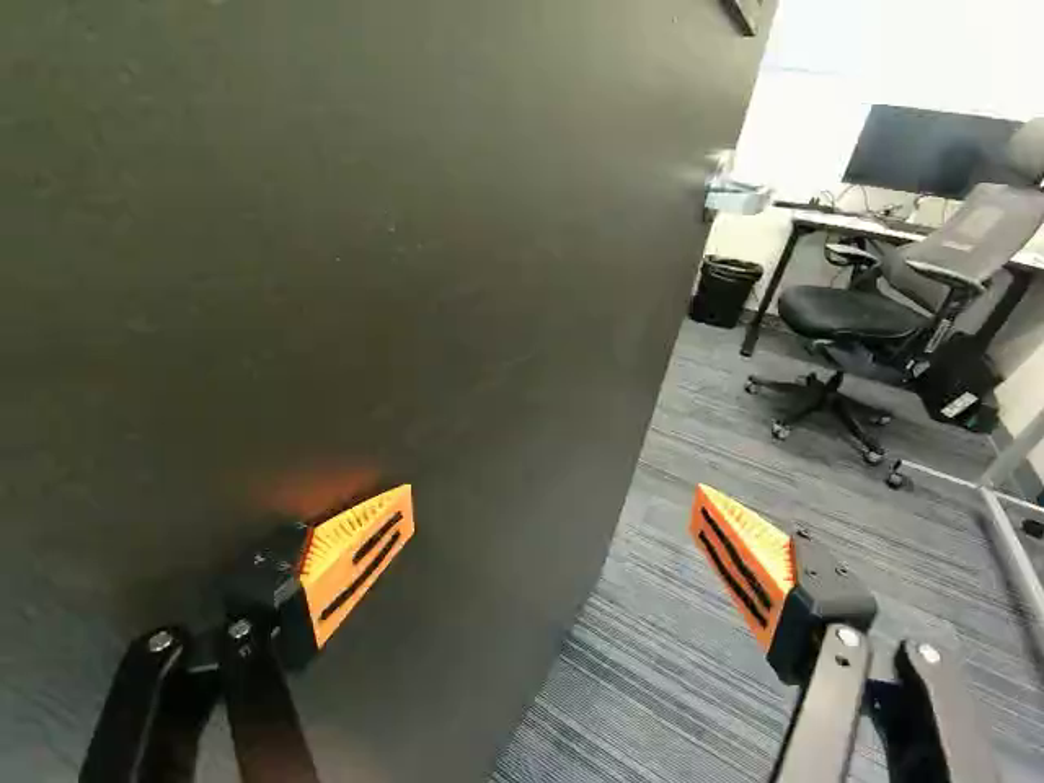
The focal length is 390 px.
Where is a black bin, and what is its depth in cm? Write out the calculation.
Location: (725, 294)
Endpoints: (715, 325), (734, 260)
Span in pixels = √((734 − 715)² + (325 − 260)²) = 68 px
Physical span ≈ 43.2 cm
Distance from the camera = focal length × physical span / span in pixels = 390 × 43.2 / 68 = 247.8 cm
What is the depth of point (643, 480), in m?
1.433
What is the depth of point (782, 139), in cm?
218.0
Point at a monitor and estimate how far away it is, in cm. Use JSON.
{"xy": [930, 150], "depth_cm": 176.4}
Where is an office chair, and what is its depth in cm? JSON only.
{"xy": [865, 310], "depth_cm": 150.8}
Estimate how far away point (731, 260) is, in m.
2.609
